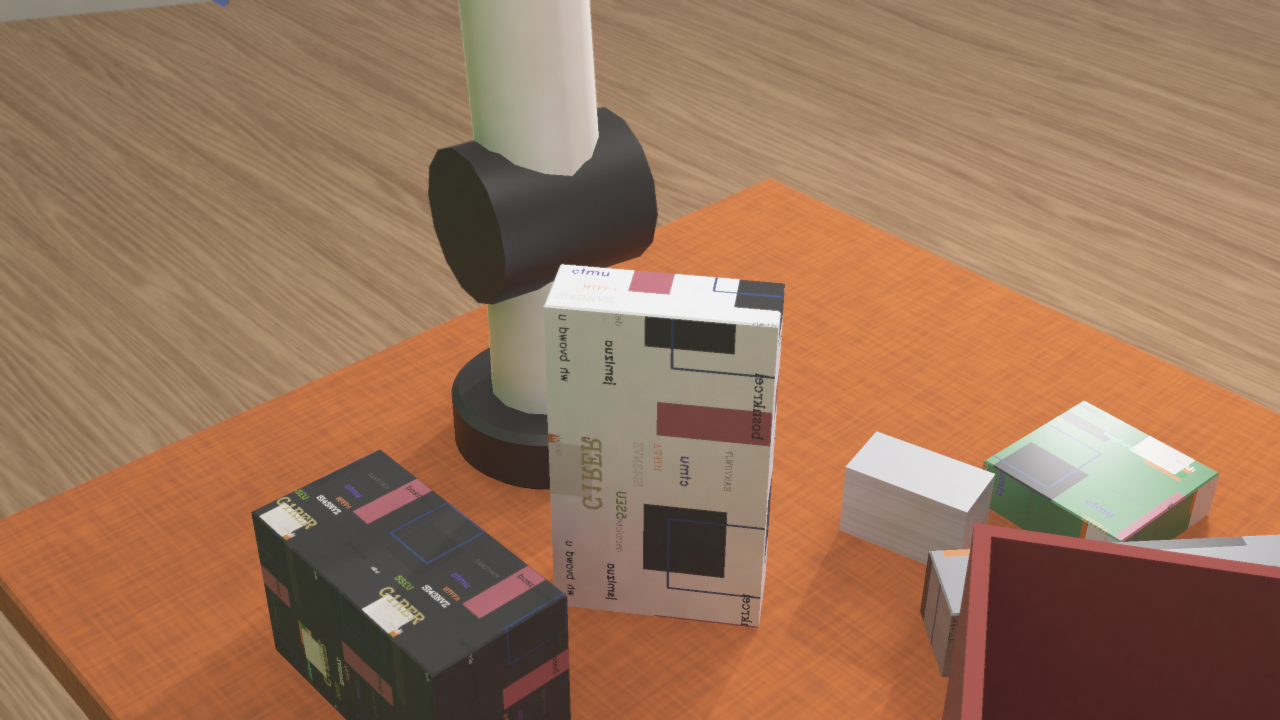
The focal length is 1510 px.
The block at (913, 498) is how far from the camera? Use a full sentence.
By my estimate, the block at (913, 498) is 0.714 meters from the camera.

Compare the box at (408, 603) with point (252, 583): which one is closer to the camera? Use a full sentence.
Of the two, the box at (408, 603) and point (252, 583), the one nearest the camera is the box at (408, 603).

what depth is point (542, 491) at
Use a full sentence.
Point (542, 491) lies at roughly 0.775 meters from the camera.

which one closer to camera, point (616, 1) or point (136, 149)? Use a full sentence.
Of point (616, 1) and point (136, 149), the camera is closer to point (136, 149).

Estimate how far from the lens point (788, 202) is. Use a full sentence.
Measured from the camera, point (788, 202) is 1.039 meters away.

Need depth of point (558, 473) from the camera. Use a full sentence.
The photo places point (558, 473) at a depth of 0.660 meters.

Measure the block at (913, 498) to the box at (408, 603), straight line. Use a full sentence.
distance from the block at (913, 498) to the box at (408, 603) is roughly 0.255 meters

